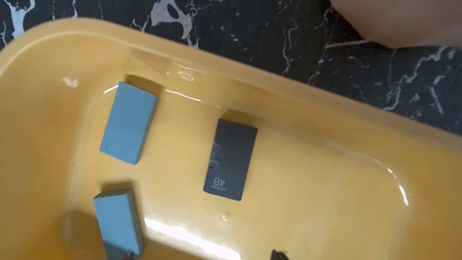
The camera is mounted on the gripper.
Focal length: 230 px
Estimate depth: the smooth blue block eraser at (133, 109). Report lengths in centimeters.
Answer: ~14.1 cm
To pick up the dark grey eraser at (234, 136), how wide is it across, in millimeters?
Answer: ~24 mm
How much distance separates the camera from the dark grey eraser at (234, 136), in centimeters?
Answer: ~14.1 cm
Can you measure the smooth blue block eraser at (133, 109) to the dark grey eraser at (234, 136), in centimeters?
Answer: ~6.3 cm
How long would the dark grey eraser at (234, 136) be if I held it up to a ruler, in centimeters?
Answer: ~4.3 cm
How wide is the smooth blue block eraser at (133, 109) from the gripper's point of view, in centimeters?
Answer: ~2.5 cm
